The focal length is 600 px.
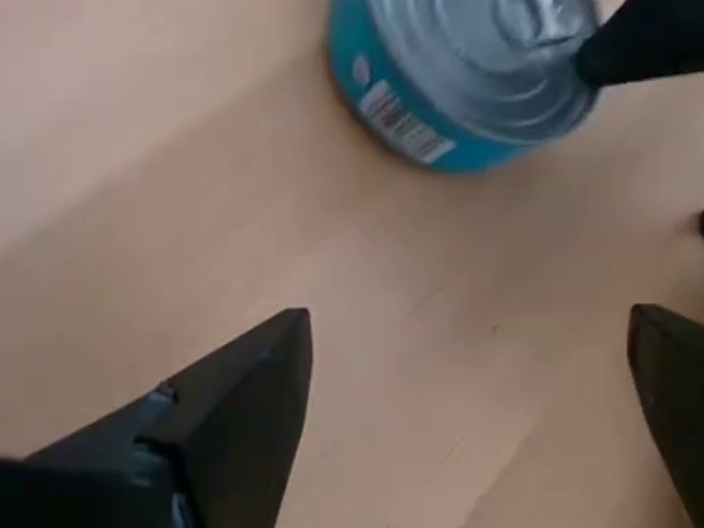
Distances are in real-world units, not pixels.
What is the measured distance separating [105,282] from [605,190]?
0.582 feet

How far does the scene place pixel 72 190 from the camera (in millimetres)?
156

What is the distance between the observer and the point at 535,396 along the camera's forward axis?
0.201 meters

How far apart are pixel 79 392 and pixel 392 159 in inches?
4.27

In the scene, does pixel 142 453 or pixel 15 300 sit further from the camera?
pixel 15 300

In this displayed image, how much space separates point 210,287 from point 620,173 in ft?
0.536

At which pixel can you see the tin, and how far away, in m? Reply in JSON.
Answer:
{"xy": [460, 34], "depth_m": 0.168}

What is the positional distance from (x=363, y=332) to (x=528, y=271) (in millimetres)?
66

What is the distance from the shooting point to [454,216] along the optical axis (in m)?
0.198

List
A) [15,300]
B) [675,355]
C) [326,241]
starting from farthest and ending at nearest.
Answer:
[326,241] → [15,300] → [675,355]

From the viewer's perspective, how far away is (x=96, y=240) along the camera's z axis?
0.514ft

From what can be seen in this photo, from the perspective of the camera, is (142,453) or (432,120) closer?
(142,453)

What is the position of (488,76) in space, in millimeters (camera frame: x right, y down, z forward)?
(40, -55, 171)

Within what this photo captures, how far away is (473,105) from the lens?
167mm

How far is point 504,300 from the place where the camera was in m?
0.201

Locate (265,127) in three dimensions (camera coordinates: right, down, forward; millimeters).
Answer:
(-25, -40, 177)

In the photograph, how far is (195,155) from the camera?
0.552ft

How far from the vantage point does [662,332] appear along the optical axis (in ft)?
0.295
